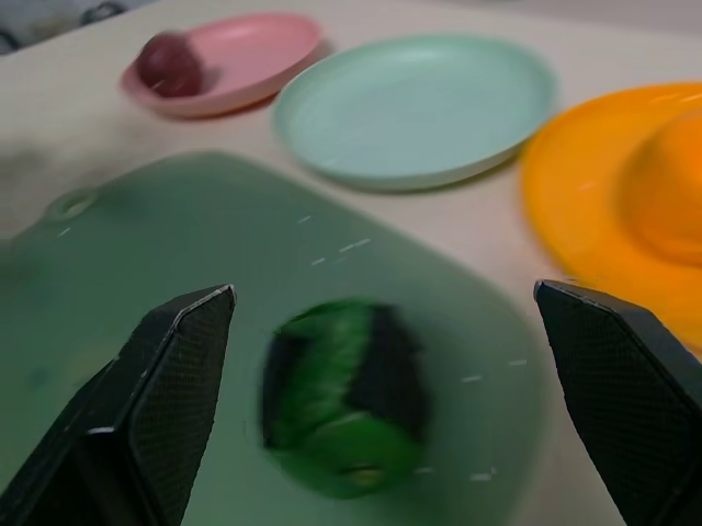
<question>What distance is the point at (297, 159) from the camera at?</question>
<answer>28.5 cm</answer>
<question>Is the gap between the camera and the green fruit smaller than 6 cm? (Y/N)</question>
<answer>N</answer>
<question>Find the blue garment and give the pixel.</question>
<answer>Not found</answer>
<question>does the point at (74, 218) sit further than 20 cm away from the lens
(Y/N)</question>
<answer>Y</answer>
